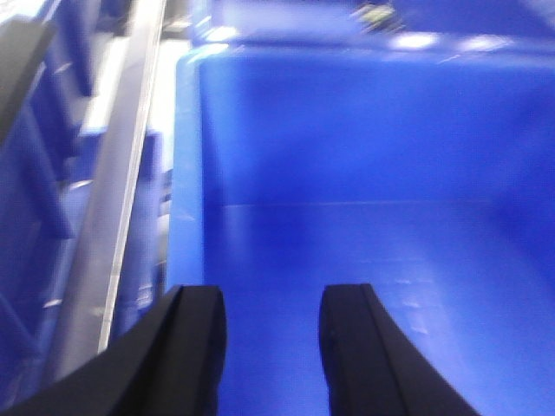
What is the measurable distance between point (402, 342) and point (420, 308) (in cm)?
32.0

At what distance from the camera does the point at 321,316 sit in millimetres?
109

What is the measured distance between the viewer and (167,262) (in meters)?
0.20

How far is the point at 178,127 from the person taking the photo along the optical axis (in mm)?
270

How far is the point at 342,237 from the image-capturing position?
427 mm

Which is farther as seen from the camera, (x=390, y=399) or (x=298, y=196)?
(x=298, y=196)

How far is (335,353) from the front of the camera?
0.297 ft

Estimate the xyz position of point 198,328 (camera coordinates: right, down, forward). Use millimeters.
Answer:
(-16, 31, 96)

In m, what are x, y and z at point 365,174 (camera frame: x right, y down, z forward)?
(0.096, -0.015, 0.426)

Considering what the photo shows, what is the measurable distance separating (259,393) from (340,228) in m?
0.18

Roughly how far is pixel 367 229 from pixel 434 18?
17.15 inches

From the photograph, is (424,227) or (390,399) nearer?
(390,399)

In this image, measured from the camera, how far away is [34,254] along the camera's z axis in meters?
0.32

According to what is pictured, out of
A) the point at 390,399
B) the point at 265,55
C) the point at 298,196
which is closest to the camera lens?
the point at 390,399

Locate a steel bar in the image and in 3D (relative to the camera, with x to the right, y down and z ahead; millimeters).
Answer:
(113, 217), at (-146, 26, 403)

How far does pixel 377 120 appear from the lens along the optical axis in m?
0.37

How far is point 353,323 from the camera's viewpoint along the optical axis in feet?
0.31

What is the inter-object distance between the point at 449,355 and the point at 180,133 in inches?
11.13
